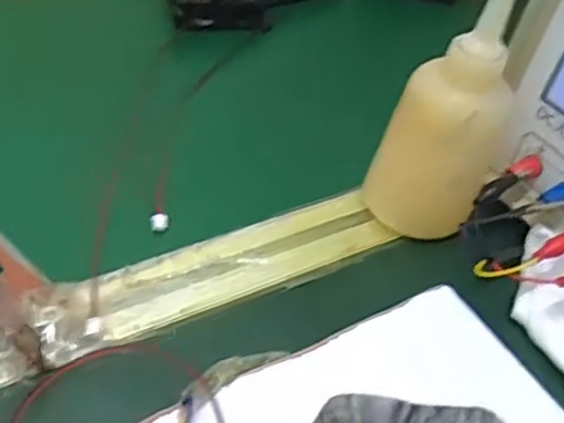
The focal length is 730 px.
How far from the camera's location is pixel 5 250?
37.7cm

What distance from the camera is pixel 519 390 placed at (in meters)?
0.35

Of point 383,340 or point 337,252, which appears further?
point 337,252

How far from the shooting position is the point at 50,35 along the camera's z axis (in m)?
0.59

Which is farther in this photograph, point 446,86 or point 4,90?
point 4,90

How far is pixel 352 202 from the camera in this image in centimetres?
46.1

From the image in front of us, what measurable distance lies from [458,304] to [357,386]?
7.5cm

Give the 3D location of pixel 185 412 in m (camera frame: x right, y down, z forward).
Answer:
(-0.041, 0.085, 0.310)

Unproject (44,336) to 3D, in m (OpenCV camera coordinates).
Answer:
(-0.111, 0.059, 0.336)

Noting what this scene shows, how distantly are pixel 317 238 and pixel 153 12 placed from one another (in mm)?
290

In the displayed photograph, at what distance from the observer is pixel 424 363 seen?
1.170 feet

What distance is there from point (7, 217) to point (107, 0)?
203 mm

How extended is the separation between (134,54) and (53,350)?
0.35 m

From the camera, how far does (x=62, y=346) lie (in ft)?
1.11

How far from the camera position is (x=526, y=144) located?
1.458 feet

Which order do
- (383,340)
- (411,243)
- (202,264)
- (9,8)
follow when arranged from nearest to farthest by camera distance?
(383,340) < (202,264) < (411,243) < (9,8)

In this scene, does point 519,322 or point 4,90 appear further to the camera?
point 4,90

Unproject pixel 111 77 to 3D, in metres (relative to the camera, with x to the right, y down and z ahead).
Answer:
(-0.148, -0.116, 0.621)

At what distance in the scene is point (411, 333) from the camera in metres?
0.36

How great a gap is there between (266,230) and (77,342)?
0.13 meters

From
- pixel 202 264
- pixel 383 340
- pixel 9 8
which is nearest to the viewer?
pixel 383 340

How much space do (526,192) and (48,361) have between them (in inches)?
11.39

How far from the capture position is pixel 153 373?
34.8cm
